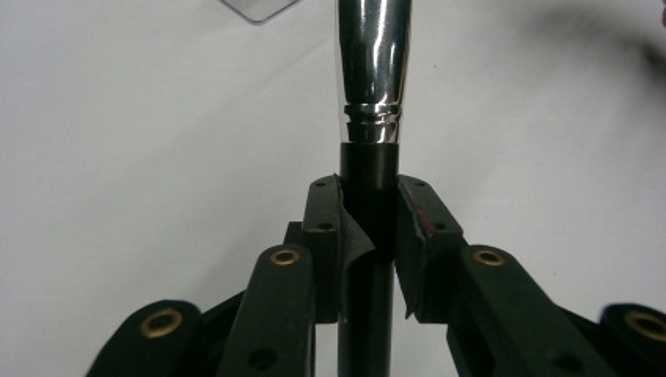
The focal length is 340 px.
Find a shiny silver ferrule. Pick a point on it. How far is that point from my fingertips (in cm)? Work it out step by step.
Where the fingertips would meet: pixel (362, 211), depth ~ 11.4 cm
Shiny silver ferrule: pixel (373, 19), depth ~ 7.6 cm
Forward = object depth - fingertip depth = 7.6 - 11.4 = -3.8 cm
Right of the fingertips ~ -0.1 cm
Down from the fingertips ~ -4.5 cm
Distance = sqrt(forward**2 + right**2 + down**2) = sqrt((-3.8)**2 + (-0.1)**2 + (-4.5)**2) = 5.9 cm
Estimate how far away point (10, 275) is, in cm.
16.0
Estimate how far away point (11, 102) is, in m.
0.202
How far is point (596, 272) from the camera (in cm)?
19.6
